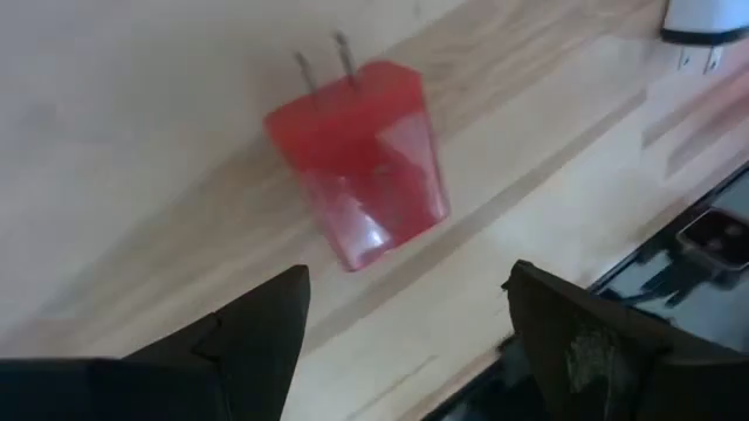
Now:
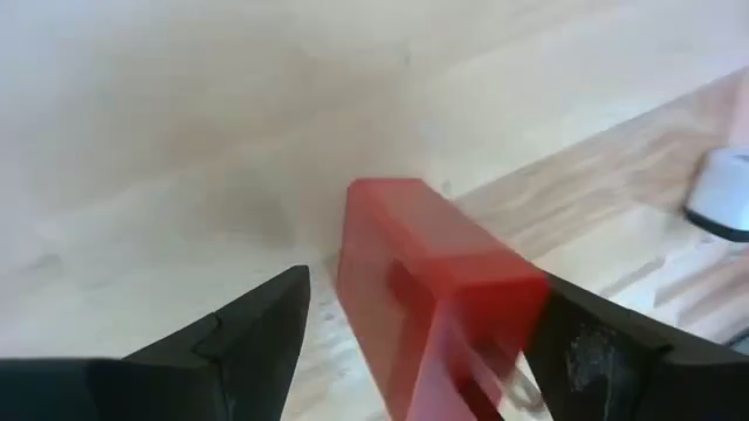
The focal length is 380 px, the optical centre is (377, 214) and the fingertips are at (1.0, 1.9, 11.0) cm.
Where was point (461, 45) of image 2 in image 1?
out of view
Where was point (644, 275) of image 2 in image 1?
[629, 111]
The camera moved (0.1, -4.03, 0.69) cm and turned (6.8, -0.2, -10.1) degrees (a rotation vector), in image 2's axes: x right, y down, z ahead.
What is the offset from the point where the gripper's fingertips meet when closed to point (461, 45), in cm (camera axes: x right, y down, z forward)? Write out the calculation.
Match in image 1: out of view, so can't triangulate
Depth by eye ≈ 10.7 cm
Right of the camera = (x − centre x) × depth ÷ focal length = (461 − 377) × 10.7 ÷ 380 = 2.4 cm
Down from the camera = (y − centre y) × depth ÷ focal length = (45 − 214) × 10.7 ÷ 380 = -4.8 cm
Offset = (right, down, depth) − fingertips = (2.4, -4.8, 10.7) − (1.0, 1.9, 11.0) = (1.4, -6.7, -0.3) cm
Between the fingers? no
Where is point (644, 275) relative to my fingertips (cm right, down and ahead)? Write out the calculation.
Match in image 1: (629, 111)
Lens distortion: small
With the camera's turn undone = (629, 111) rotated by (-6.8, 0.2, 10.1) degrees = (636, 202)
Shift in y = 202 − 275 = -73 px
Pixels from centre = 202 − 214 = -12 px
Depth = (focal length × move down − pixels from centre × move ahead) ÷ shift = (380 × (-4.03) − (-12) × 0.69) ÷ (-73) = (-1531.4 − (-8.28)) ÷ (-73) = -1523.12 ÷ (-73) = 20.9 cm
Right of the camera ≈ 14.9 cm
Down from the camera ≈ 3.4 cm
Offset = (right, down, depth) − fingertips = (14.9, 3.4, 20.9) − (1.0, 1.9, 11.0) = (13.9, 1.5, 9.9) cm
Between the fingers? no
